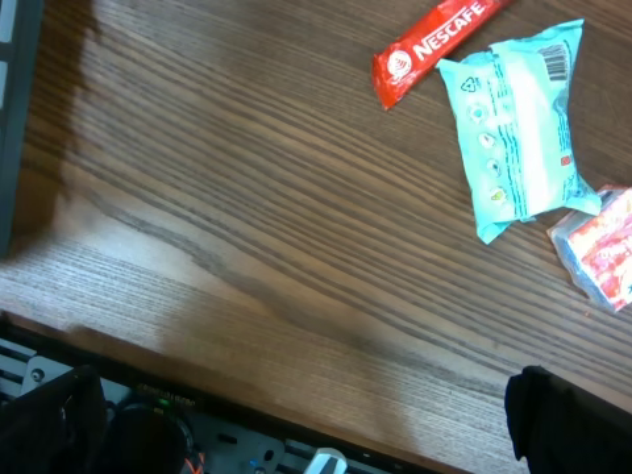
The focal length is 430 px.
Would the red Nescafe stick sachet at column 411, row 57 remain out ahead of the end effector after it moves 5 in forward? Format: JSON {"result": true}
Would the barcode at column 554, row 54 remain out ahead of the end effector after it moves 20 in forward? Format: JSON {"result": false}
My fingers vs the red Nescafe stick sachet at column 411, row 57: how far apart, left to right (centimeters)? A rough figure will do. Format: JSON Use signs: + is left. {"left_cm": -6}
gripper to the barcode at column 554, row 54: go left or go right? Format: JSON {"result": "right"}
